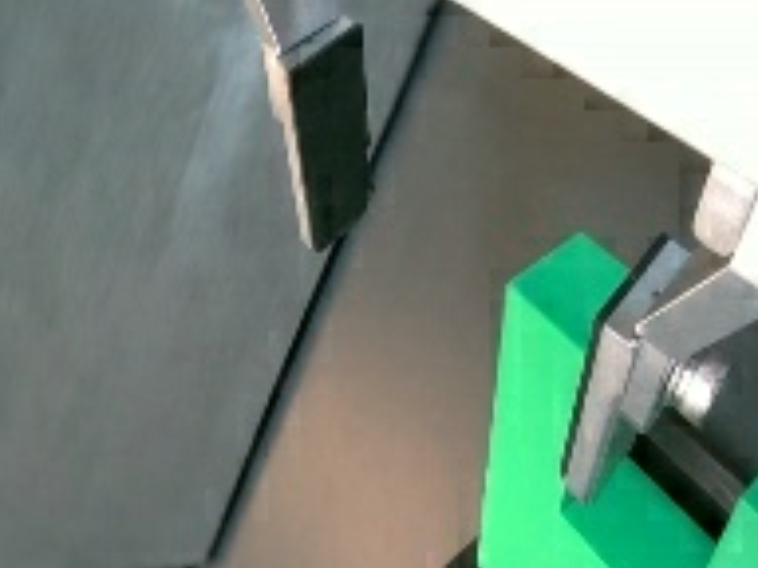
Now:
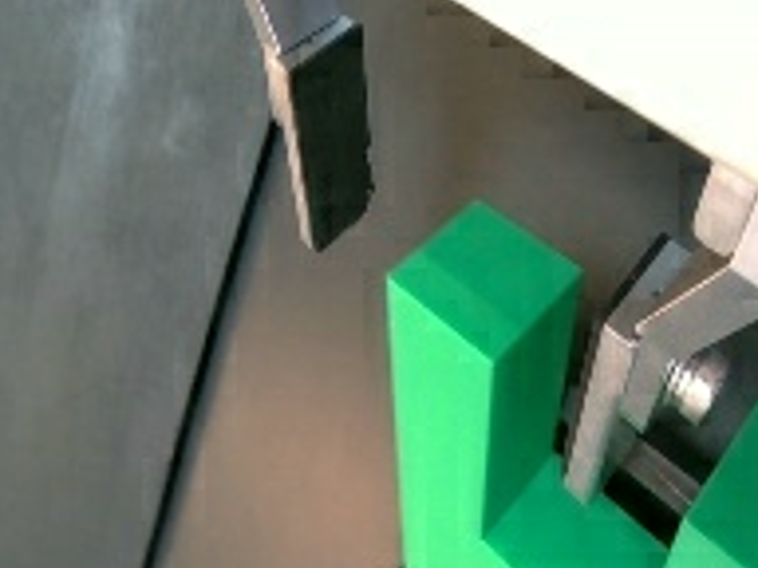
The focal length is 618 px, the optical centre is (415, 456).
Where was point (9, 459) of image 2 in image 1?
[118, 403]
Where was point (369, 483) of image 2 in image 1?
[442, 467]
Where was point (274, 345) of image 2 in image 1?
[364, 335]
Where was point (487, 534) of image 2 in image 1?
[565, 509]
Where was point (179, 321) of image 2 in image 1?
[280, 302]
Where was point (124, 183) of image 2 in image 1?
[246, 174]
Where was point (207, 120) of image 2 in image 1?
hidden
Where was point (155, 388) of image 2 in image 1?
[252, 359]
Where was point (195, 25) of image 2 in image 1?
hidden
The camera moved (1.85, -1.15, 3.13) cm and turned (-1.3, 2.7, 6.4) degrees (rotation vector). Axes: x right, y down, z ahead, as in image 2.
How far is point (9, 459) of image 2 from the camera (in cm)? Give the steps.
In image 1: (118, 403)
Lens distortion: small, but non-square pixels can throw off triangulation
Estimated depth ≈ 31.1 cm
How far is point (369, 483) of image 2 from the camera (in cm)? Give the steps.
In image 1: (442, 467)
Lens distortion: small
Corrected for the turn = (442, 467) rotated by (1.3, -2.7, -6.4) degrees = (413, 452)
Disparity in x = 413 - 369 = 44 px
Pixels from centre = 413 - 415 = -2 px
Depth = (focal length * move right - pixels from centre * move ahead) / disparity = (618 * 1.85 - (-2) * 3.13) / 44 = (1143.3 - (-6.26)) / 44 = 1149.56 / 44 = 26.1 cm
